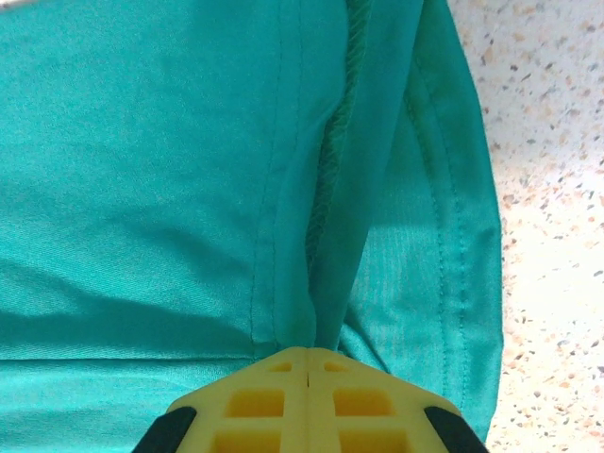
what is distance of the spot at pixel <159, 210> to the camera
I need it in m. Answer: The camera is 0.128m from the spot at pixel <159, 210>.
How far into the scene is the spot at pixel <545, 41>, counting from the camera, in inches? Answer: Roughly 4.4in.
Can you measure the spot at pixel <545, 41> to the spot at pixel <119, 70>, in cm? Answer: roughly 13.2cm
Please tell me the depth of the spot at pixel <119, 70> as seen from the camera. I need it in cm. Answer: Depth: 11.5cm.
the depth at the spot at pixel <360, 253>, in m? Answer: Around 0.124m.
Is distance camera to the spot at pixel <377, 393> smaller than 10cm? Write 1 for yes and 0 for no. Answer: 1
